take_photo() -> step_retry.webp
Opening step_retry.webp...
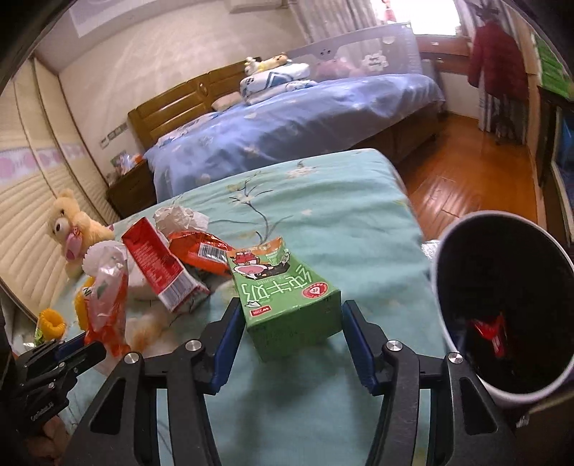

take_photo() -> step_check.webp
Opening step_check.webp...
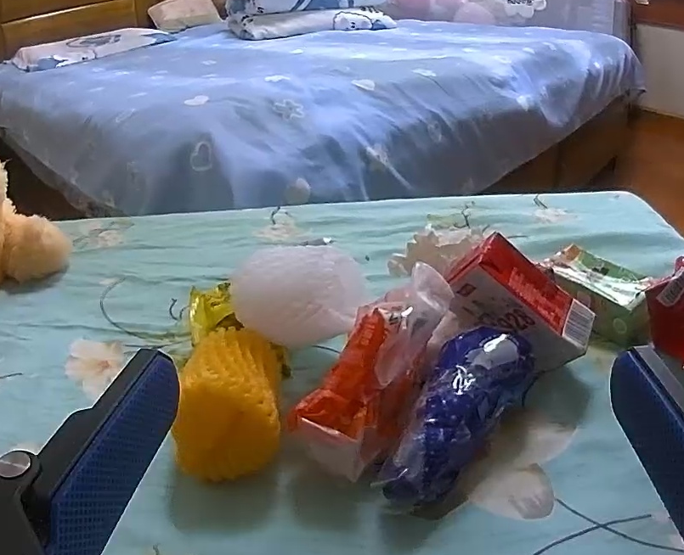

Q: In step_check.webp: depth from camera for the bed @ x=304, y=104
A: 25.9 inches
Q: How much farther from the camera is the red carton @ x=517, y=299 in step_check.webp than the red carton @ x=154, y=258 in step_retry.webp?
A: 4.5 inches
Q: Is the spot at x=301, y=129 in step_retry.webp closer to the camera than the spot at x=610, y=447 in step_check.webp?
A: no
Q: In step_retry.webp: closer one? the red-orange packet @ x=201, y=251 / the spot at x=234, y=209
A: the red-orange packet @ x=201, y=251
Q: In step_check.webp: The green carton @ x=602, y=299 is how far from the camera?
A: 12.2 inches
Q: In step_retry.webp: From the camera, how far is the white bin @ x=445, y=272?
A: 7.2 inches
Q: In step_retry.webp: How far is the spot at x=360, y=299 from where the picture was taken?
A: 5.6 inches
